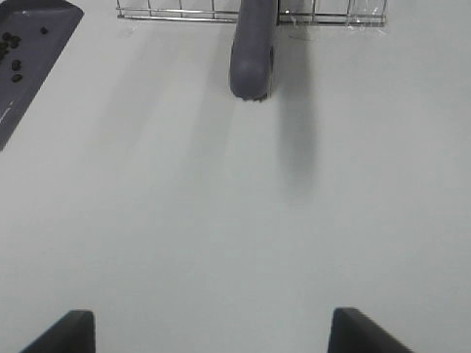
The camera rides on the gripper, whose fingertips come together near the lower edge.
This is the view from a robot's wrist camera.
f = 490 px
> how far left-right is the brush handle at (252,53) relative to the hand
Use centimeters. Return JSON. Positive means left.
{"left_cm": -3.1}
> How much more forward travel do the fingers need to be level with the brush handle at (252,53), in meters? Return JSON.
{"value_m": 0.224}
